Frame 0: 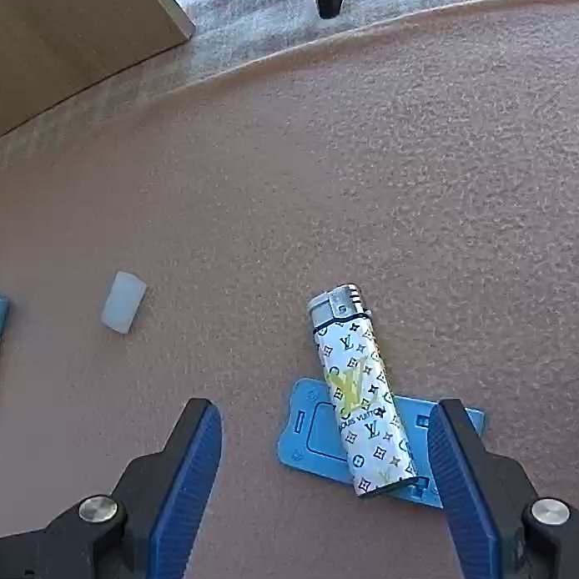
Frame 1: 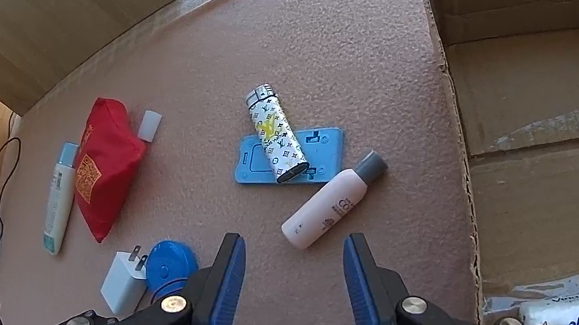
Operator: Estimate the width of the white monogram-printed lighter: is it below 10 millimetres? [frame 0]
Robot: no
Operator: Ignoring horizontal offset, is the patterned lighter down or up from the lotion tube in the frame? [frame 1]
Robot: up
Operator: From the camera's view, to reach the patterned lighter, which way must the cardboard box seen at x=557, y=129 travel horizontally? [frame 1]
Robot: left
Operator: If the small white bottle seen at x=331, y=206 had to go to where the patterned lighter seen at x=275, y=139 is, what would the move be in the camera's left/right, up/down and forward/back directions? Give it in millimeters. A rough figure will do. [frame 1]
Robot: 33 to the left, then 40 up, then 31 forward
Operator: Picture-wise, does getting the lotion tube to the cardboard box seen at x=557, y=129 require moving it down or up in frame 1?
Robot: up
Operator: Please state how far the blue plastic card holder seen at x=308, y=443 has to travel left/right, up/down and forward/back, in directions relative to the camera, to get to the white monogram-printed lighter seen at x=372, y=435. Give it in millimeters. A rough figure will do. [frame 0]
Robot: 23 to the right, then 11 up, then 24 back
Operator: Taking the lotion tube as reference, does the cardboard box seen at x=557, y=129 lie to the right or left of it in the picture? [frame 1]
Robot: right
